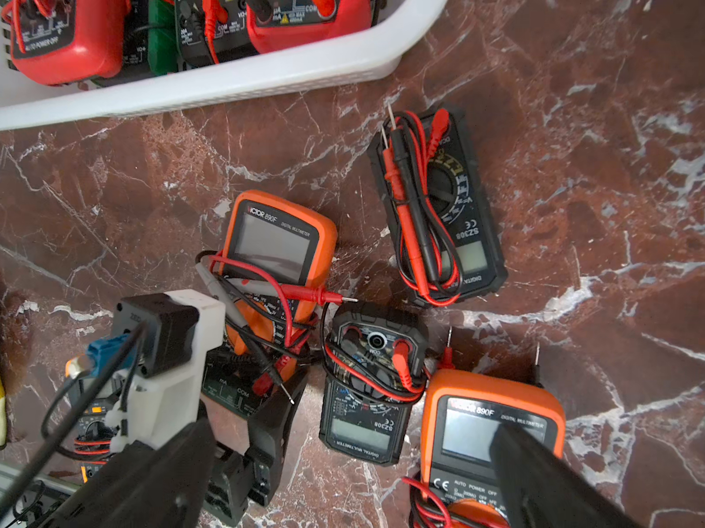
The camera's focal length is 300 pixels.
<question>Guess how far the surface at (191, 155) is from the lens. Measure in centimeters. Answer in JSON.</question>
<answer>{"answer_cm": 28.3}</answer>
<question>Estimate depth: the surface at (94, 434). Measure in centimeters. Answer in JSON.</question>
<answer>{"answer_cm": 30.7}</answer>
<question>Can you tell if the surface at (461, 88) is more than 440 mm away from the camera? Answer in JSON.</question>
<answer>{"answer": false}</answer>
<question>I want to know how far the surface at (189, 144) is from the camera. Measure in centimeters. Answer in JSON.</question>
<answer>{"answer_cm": 28.2}</answer>
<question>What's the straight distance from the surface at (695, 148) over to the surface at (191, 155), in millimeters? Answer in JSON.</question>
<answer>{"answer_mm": 373}</answer>
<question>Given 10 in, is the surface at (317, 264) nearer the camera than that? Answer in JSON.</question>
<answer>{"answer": true}</answer>
